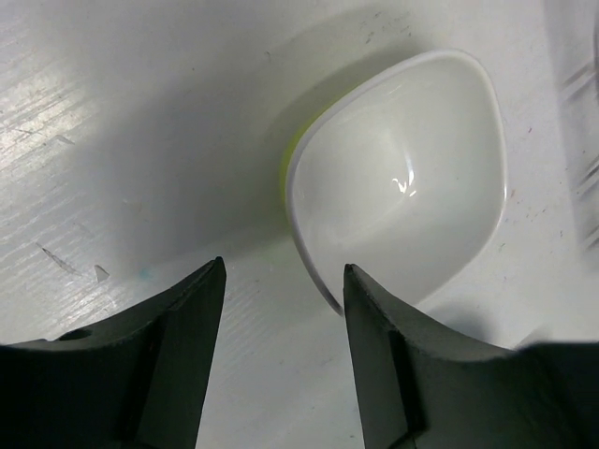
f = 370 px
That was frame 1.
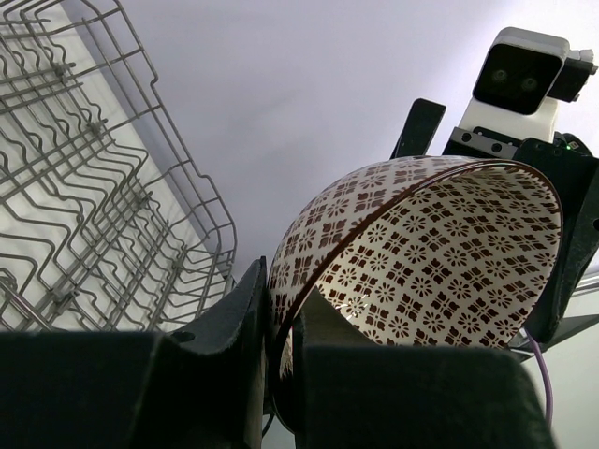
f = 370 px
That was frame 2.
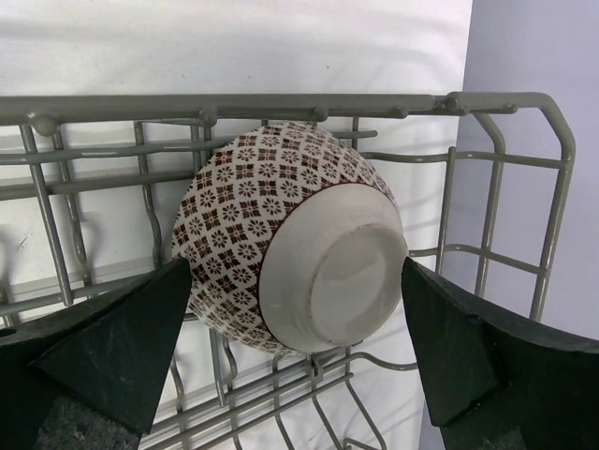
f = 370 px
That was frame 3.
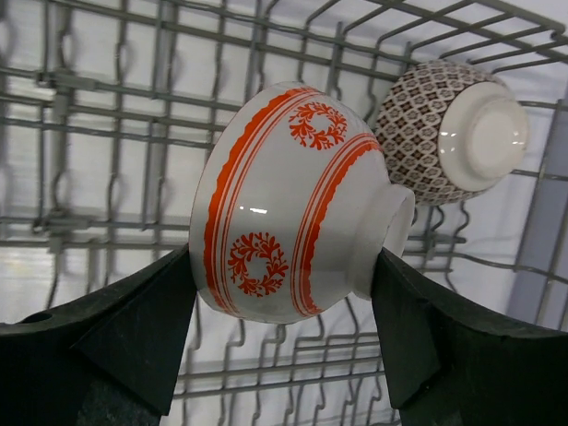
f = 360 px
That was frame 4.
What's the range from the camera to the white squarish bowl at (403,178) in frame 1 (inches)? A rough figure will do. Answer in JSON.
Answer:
{"value_in": 8}
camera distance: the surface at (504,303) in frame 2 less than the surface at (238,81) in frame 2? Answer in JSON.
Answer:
{"value": true}
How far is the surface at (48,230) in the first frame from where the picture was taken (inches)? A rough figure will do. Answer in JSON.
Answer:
{"value_in": 5}
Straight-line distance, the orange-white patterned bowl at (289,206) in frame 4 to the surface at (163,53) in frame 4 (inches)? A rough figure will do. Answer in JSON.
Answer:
{"value_in": 6}
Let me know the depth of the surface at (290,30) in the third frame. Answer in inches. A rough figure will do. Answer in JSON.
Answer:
{"value_in": 7}
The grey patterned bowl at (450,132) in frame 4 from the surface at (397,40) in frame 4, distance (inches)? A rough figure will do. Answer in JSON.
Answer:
{"value_in": 4}
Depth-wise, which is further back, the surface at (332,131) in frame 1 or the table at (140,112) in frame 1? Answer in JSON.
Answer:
{"value": "surface at (332,131) in frame 1"}
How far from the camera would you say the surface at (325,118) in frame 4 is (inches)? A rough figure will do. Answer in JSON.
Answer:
{"value_in": 5}
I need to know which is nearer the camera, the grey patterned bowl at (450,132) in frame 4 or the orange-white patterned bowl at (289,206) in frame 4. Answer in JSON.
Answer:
{"value": "orange-white patterned bowl"}
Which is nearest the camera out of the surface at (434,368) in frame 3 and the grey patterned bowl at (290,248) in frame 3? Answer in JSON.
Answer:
{"value": "surface at (434,368) in frame 3"}
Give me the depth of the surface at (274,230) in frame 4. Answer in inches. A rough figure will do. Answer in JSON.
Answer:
{"value_in": 5}
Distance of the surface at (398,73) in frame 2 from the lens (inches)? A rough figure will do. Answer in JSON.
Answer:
{"value_in": 25}
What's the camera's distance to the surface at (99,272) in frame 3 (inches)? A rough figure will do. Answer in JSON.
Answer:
{"value_in": 6}
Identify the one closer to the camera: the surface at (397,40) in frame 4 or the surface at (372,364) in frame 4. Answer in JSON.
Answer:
{"value": "surface at (397,40) in frame 4"}
